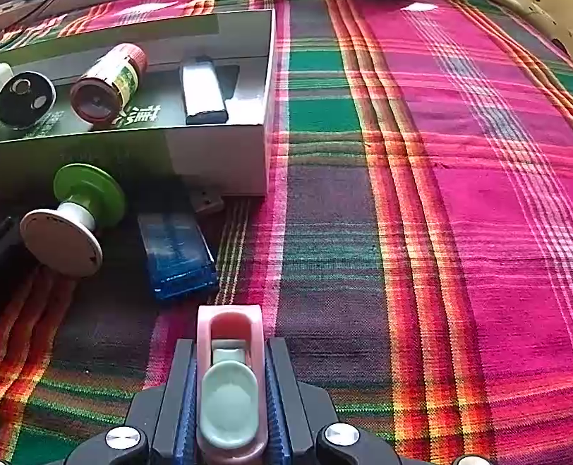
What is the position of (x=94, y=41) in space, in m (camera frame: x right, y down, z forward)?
(-0.133, -0.139, 0.268)

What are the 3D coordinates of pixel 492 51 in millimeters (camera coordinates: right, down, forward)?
(174, -147, 306)

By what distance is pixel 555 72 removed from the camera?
28.6 cm

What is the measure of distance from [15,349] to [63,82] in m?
0.227

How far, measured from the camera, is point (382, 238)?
0.542ft

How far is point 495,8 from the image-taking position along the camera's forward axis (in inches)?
16.16

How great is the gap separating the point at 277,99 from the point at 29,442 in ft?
0.691

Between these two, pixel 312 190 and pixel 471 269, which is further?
pixel 312 190

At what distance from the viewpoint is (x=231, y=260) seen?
0.521 feet

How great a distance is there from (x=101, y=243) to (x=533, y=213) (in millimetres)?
188

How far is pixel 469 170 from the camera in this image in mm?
193

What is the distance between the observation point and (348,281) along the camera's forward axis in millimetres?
150

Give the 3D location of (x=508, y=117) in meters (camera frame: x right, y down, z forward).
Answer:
(0.135, -0.068, 0.230)

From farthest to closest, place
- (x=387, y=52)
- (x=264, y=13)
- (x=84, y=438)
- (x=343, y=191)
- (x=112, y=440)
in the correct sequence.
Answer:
(x=387, y=52) → (x=264, y=13) → (x=343, y=191) → (x=84, y=438) → (x=112, y=440)

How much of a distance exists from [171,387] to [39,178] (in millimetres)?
133

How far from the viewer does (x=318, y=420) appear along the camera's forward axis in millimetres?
86

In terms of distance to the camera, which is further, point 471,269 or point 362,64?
point 362,64

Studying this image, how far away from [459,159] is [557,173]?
0.057 m

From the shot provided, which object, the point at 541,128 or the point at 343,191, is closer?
the point at 343,191

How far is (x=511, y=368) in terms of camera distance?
0.124 meters

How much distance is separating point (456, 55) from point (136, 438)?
0.324 m

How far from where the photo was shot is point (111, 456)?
6.8 cm

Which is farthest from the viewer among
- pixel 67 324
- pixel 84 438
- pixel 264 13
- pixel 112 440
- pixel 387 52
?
pixel 387 52
